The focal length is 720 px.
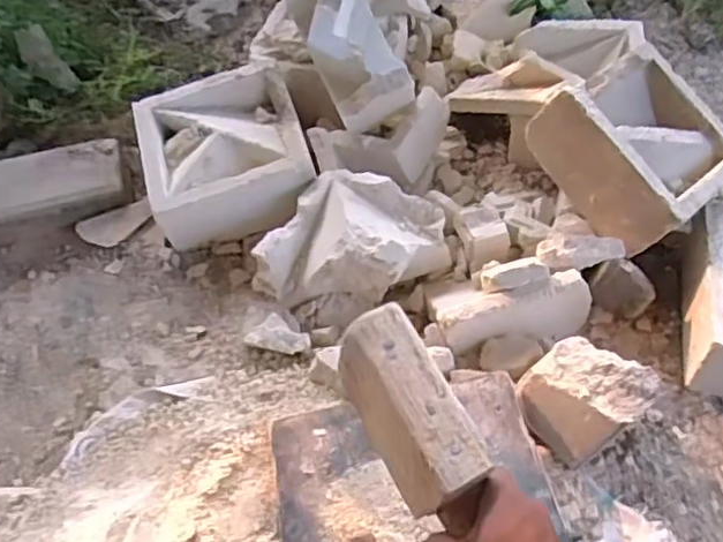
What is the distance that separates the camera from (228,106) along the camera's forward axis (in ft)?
3.253

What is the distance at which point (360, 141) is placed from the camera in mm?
958

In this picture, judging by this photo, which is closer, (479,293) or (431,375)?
(431,375)

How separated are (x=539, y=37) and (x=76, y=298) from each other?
72.4cm

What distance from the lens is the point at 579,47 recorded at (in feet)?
3.349

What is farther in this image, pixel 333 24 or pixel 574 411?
pixel 333 24

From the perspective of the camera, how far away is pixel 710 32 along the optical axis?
115.1cm

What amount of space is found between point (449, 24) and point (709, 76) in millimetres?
415

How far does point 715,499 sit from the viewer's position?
713mm

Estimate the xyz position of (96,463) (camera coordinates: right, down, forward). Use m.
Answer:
(-0.267, 0.194, 0.750)

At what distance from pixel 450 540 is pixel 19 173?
2.575 ft

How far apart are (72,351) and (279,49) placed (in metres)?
0.486

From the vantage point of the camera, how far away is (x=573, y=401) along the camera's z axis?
69.9 centimetres

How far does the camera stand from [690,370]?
767mm

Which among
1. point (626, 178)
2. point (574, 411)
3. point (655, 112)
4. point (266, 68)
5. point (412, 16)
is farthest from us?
point (412, 16)

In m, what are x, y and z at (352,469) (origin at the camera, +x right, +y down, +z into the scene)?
(-0.008, 0.187, 0.681)

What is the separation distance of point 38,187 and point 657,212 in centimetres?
78.0

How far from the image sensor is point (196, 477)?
69.2 centimetres

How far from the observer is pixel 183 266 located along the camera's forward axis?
941mm

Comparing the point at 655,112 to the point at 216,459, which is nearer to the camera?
the point at 216,459

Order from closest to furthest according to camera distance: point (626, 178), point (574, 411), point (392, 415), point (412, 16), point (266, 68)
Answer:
point (392, 415) → point (574, 411) → point (626, 178) → point (266, 68) → point (412, 16)

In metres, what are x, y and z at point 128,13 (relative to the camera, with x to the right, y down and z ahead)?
(-0.398, -0.442, 1.269)

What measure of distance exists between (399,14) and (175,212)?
1.567 feet
